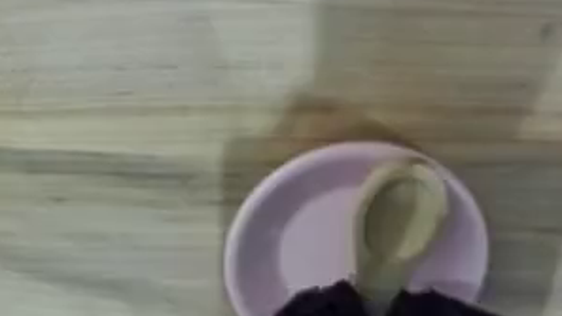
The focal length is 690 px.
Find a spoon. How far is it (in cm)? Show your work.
Position in the image: (402, 197)
Opposite edges: (355, 214), (424, 251)
Size in the image = √((424 - 355)² + (251 - 214)²) = 78 px
Actual size ≈ 2.3 cm
Distance from the camera = focal length · actual size / size in the image = 690 · 2.3 / 78 = 20.3 cm
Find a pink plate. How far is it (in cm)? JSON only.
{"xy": [288, 250], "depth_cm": 21.5}
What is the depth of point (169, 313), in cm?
23.4
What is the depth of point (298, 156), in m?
0.205
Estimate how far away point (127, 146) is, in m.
0.206
